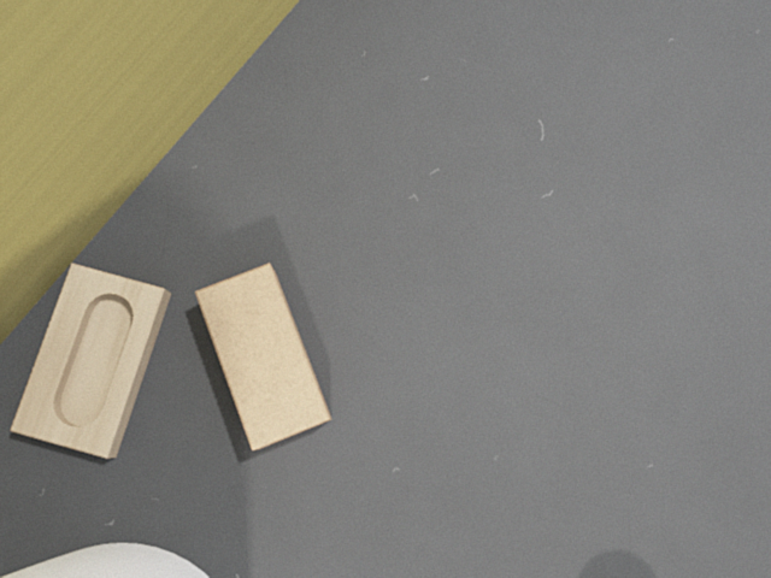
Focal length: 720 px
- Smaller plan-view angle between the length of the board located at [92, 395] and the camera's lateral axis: 75 deg
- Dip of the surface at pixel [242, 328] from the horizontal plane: 0 deg
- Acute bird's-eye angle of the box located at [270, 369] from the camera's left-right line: 68 deg
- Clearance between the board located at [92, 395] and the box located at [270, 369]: 1.4 centimetres
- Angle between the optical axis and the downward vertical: 11 deg
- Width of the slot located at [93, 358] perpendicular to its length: 1.8 centimetres
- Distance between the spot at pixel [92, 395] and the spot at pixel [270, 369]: 7.0 centimetres
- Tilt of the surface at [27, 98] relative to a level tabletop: 90 deg
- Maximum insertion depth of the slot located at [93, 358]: 0.6 centimetres
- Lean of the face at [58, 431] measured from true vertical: 90 deg
